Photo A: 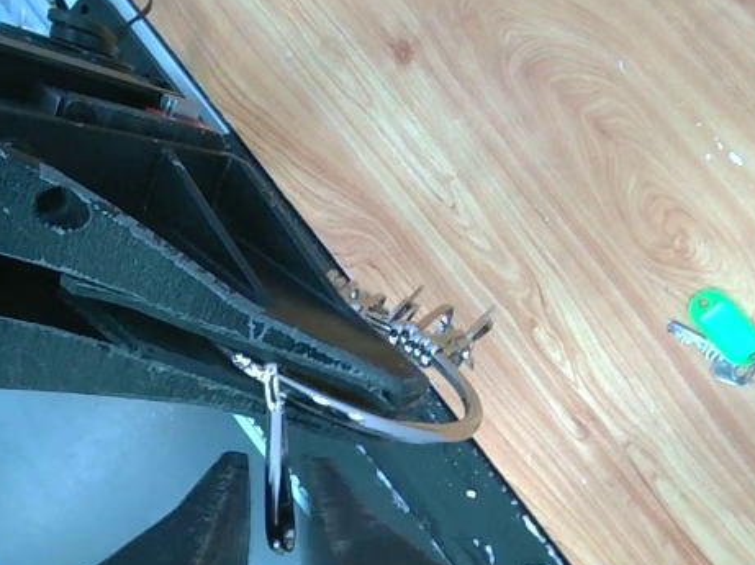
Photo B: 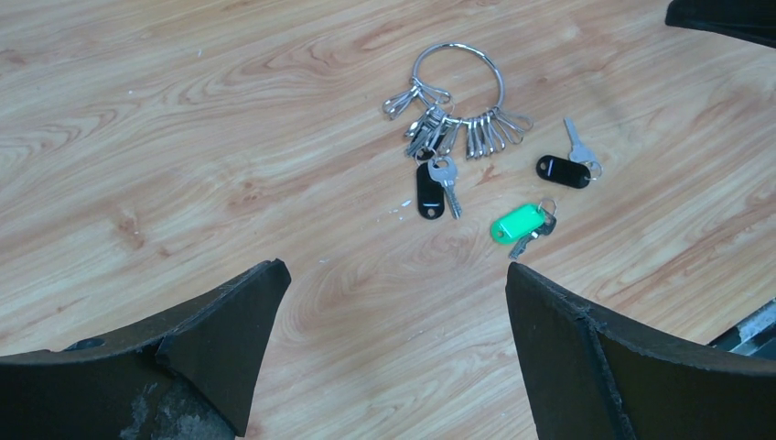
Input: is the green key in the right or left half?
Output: right
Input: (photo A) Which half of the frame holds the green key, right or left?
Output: right
